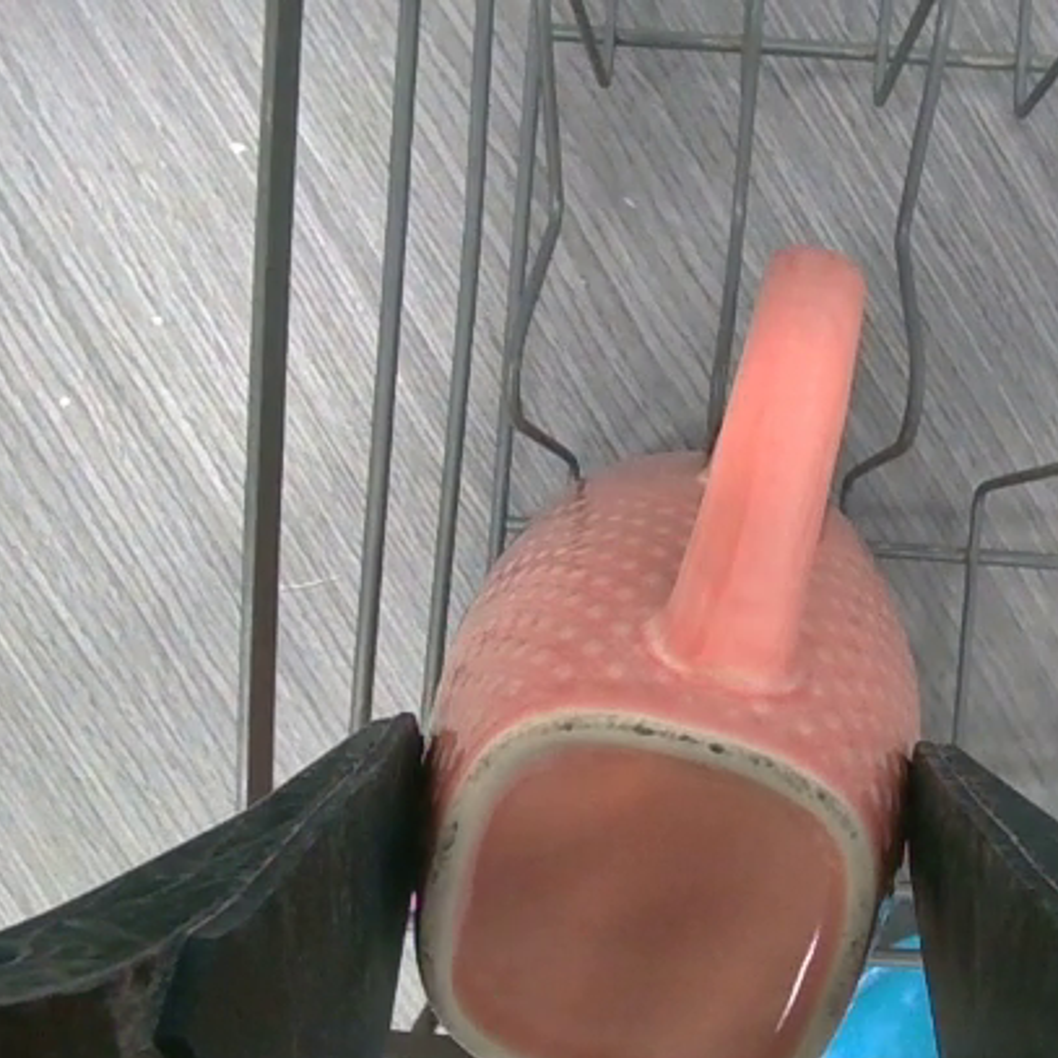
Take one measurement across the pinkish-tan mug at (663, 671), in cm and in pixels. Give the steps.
Real size ≈ 6.1 cm
Endpoints: (456, 640), (919, 710)
Apparent size = √((919 - 456)² + (710 - 640)²) = 468 px
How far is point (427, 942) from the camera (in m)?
0.127
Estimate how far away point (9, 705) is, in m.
0.277
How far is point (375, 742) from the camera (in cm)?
13.4
